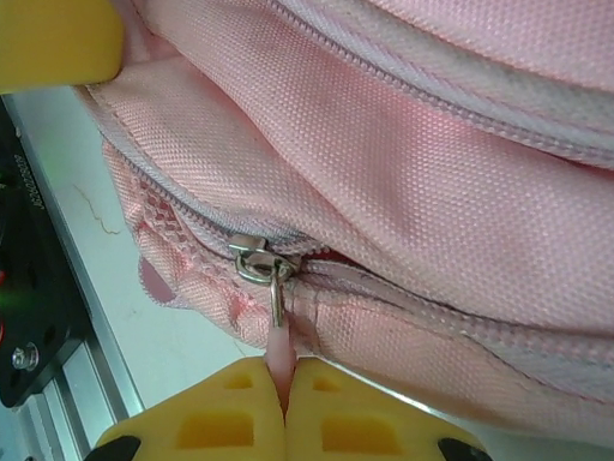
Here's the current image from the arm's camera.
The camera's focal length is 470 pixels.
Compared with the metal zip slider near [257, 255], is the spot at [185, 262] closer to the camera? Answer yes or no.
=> no
